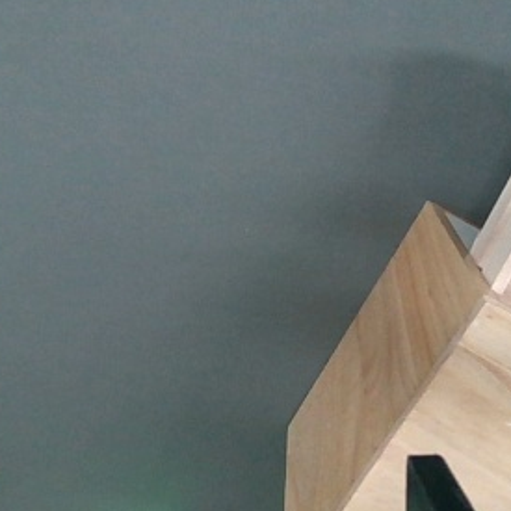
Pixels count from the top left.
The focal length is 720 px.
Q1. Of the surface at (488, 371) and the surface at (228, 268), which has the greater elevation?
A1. The surface at (488, 371).

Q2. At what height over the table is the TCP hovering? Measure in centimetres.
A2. Approx. 46.4 centimetres.

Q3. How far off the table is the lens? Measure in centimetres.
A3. Approx. 59.8 centimetres.

